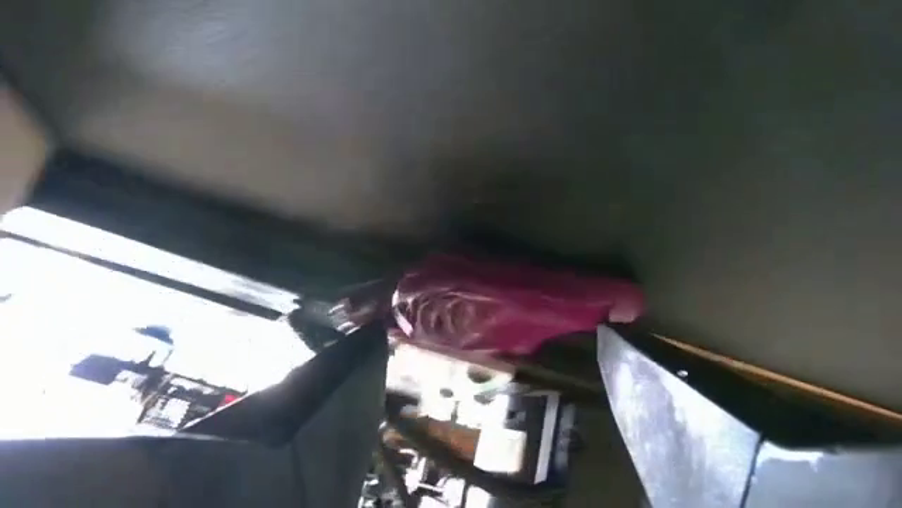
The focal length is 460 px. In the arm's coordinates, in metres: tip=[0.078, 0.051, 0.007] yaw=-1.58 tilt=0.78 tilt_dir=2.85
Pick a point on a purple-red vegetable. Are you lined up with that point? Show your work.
Purple-red vegetable: at (508, 311)
Spot straight below the gripper: (497, 338)
Offset right in the image ≈ 0.001 m
Offset up in the image ≈ 0.010 m
Image right, in the arm's axes = (cos(yaw), sin(yaw)) = (cos(-1.58), sin(-1.58)) = (-0.009, -1.000)
Image up, in the arm's axes = (-sin(yaw), cos(yaw)) = (1.000, -0.009)
Move = offset right · image right + offset up · image up = 0.001 · (-0.009, -1.000) + 0.010 · (1.000, -0.009) = (0.010, -0.001) m
Goal = tip + move = (0.078, 0.051) + (0.010, -0.001) = (0.088, 0.050) m
Length of the move = √(0.010² + (-0.001)²) = 0.010 m
Lined up (within 0.02 m)? 0.010 < 0.02, so yes
